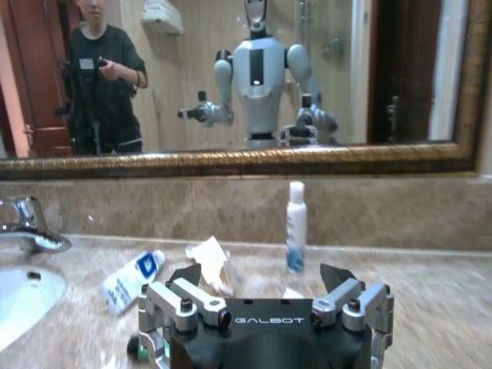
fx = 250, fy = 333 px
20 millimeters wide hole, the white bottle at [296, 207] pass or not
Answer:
No.
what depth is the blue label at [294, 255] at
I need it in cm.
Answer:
It's 49.7 centimeters away.
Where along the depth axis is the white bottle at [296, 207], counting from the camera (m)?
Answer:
Roughly 0.482 meters.
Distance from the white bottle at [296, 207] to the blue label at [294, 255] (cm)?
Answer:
They're about 7.4 centimeters apart.
